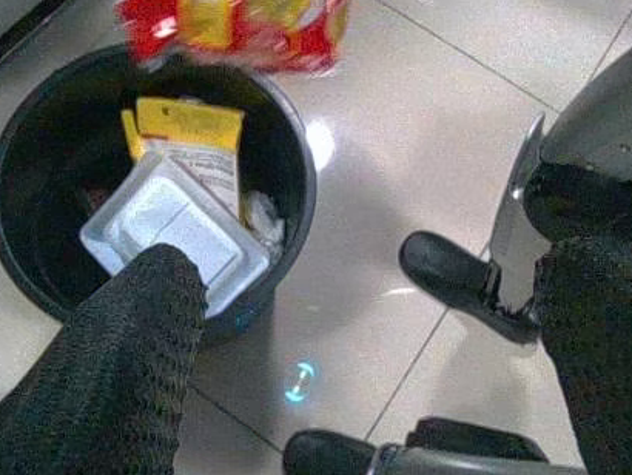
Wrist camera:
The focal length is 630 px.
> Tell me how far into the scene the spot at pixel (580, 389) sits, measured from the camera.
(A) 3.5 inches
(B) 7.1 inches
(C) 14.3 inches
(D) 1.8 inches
(A) 3.5 inches
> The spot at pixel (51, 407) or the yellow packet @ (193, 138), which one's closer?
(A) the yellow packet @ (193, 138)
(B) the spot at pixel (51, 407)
(B) the spot at pixel (51, 407)
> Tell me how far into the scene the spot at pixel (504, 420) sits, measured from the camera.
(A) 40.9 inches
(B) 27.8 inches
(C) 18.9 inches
(B) 27.8 inches
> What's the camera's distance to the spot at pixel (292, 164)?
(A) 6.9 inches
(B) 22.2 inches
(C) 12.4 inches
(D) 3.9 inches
(B) 22.2 inches
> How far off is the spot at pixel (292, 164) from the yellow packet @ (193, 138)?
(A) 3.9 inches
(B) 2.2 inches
(A) 3.9 inches
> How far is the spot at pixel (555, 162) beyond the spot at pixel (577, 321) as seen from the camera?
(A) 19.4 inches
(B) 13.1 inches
(B) 13.1 inches
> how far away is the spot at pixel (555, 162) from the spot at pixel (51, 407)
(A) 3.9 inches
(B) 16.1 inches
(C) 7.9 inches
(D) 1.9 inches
(B) 16.1 inches
